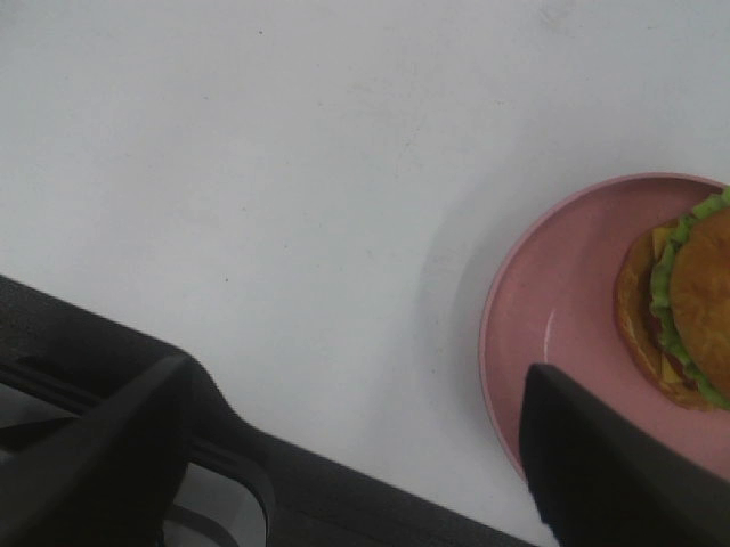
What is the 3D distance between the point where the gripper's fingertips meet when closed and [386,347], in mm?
206

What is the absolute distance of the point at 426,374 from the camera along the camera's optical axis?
32.4cm

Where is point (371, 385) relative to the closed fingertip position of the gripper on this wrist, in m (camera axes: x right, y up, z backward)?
(0.003, -0.044, -0.201)

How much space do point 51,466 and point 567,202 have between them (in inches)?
11.34

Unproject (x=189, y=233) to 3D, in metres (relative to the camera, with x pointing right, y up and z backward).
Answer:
(-0.101, 0.011, -0.330)

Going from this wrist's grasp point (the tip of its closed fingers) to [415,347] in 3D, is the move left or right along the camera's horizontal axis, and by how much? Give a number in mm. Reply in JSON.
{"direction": "right", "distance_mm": 29}

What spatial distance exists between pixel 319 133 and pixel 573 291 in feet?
0.573

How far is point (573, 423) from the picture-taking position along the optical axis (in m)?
0.103

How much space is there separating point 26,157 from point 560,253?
12.37 inches

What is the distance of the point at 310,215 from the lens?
0.335 m

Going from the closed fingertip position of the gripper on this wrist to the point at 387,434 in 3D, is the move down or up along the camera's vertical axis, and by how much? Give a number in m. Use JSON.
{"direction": "down", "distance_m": 0.070}

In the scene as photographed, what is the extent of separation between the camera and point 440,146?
13.63 inches

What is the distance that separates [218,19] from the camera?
0.352 m

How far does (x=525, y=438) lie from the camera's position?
123 millimetres

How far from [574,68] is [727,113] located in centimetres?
9.9

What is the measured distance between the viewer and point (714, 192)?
0.317 m

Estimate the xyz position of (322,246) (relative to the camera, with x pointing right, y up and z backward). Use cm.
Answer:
(-2.5, 0.3, -33.2)

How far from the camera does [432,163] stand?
1.130ft

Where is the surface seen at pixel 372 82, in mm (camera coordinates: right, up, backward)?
(5, 104, -351)

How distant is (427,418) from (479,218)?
0.120m

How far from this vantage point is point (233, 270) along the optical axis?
328mm

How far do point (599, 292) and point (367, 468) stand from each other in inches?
6.50
